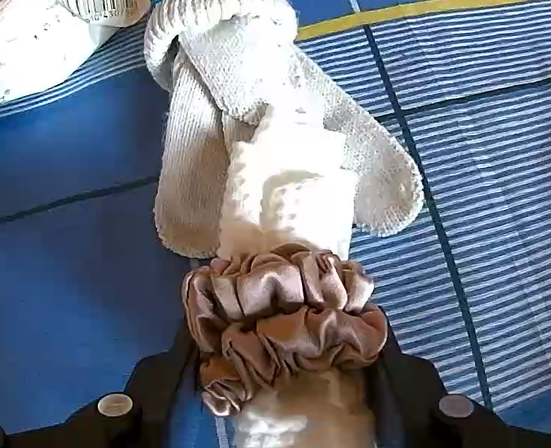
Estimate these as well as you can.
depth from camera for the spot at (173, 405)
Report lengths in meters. 0.081 m
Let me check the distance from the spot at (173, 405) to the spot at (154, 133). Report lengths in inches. 4.3 in
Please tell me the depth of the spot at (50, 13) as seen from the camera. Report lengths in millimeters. 155 mm
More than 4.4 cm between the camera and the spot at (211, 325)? yes
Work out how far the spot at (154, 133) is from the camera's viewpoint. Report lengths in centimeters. 16.3 cm
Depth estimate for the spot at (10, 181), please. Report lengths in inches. 6.5 in
